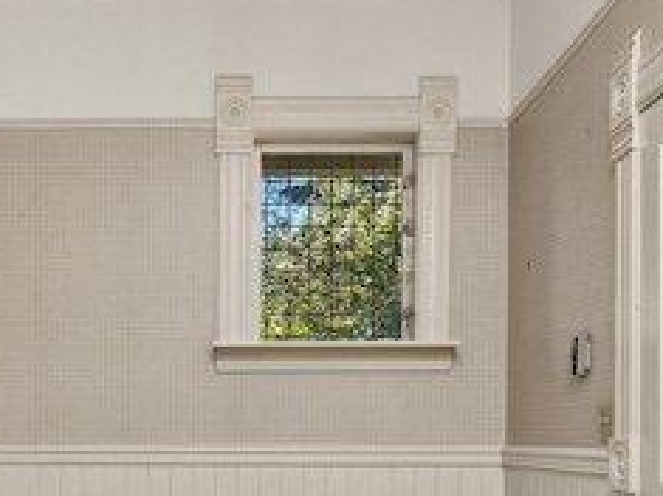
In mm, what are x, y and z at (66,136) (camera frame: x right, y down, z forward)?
(-1056, -439, 3818)

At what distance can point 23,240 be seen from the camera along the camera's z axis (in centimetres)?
375

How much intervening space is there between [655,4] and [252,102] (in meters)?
1.68

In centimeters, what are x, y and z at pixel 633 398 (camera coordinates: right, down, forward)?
(78, 40, 260)

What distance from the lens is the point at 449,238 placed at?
12.7 ft

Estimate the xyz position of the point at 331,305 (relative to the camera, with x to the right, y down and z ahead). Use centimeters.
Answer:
(-1, 24, 390)

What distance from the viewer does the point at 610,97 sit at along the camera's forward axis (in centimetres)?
288

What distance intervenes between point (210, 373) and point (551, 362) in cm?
128

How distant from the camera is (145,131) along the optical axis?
383 cm

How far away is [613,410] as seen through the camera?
2.76 m

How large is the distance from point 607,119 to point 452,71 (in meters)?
1.12

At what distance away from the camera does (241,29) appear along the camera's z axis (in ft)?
12.8

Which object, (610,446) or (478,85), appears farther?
(478,85)

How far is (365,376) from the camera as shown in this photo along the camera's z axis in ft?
12.4

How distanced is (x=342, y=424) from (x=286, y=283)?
2.00 ft

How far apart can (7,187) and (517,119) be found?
200 cm

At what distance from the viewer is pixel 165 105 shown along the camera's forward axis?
3.85 m

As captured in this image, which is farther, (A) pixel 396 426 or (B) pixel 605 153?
(A) pixel 396 426

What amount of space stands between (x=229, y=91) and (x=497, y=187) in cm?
111

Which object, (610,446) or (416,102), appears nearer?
(610,446)

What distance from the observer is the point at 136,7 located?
3893mm
